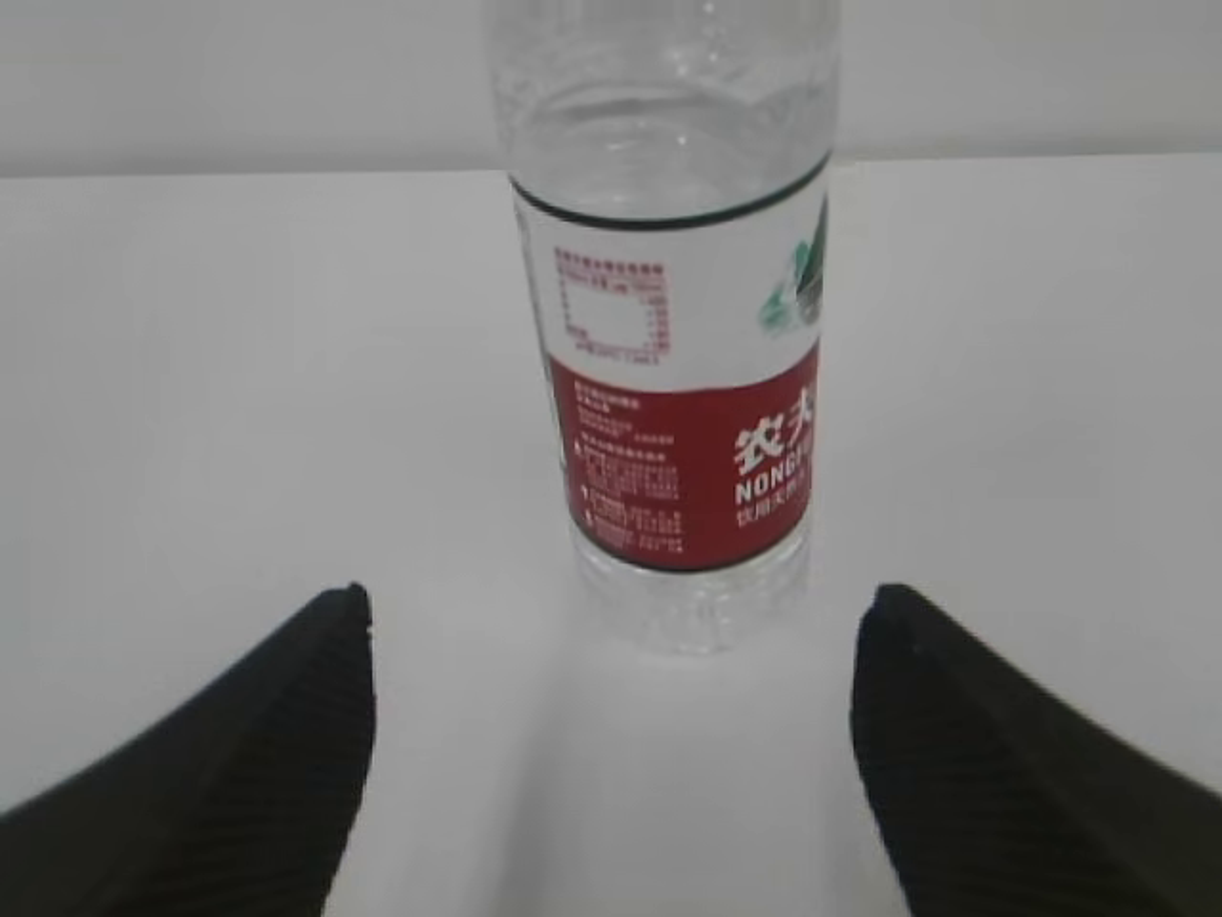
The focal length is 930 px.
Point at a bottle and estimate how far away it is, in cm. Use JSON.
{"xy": [669, 125], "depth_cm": 15.4}
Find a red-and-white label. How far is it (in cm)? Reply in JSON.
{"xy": [676, 333], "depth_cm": 17.4}
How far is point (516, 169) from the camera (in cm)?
17.1
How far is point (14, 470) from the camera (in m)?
0.327
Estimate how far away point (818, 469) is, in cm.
29.0
